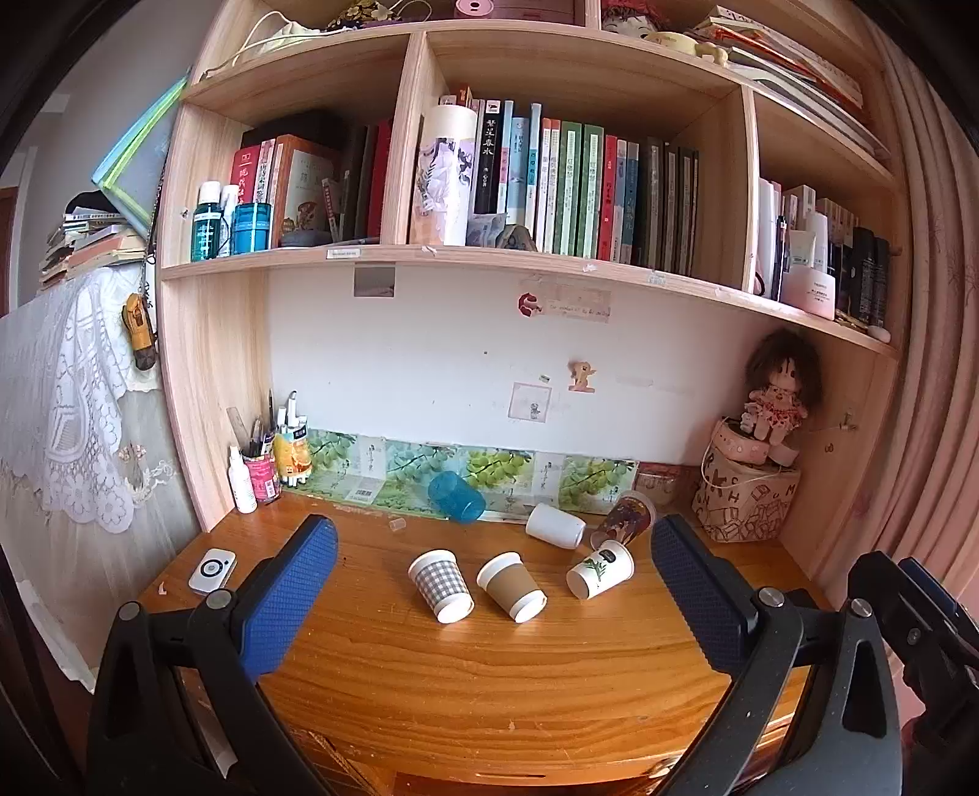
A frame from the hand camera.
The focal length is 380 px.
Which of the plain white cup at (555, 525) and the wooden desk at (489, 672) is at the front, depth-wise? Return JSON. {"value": "wooden desk"}
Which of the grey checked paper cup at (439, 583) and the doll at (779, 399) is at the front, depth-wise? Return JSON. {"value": "grey checked paper cup"}
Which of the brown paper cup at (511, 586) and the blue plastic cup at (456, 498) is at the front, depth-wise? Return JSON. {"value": "brown paper cup"}
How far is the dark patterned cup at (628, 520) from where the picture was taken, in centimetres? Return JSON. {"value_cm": 63.1}
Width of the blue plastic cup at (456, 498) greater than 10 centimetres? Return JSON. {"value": false}
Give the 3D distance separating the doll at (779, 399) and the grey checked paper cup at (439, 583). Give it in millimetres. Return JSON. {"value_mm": 715}
